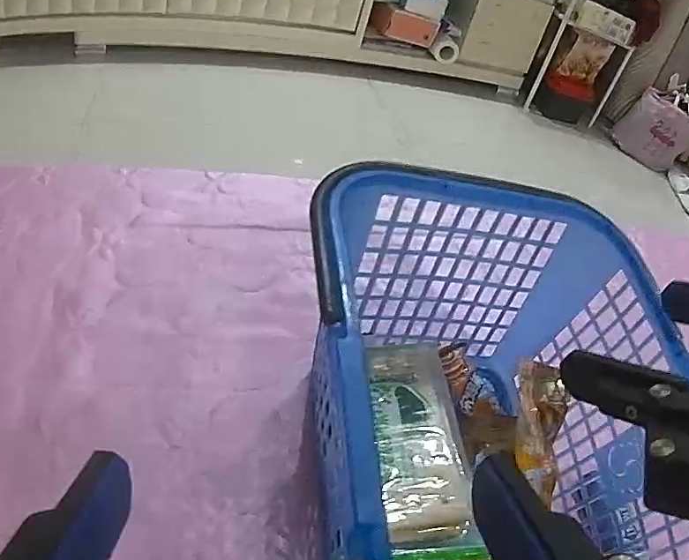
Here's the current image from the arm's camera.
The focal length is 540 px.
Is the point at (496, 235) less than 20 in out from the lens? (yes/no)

Yes

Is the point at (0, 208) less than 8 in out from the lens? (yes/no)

No

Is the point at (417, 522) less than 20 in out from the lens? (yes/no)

Yes

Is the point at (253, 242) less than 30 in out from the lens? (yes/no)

Yes

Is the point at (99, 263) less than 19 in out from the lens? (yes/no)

Yes

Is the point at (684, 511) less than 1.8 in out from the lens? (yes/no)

No

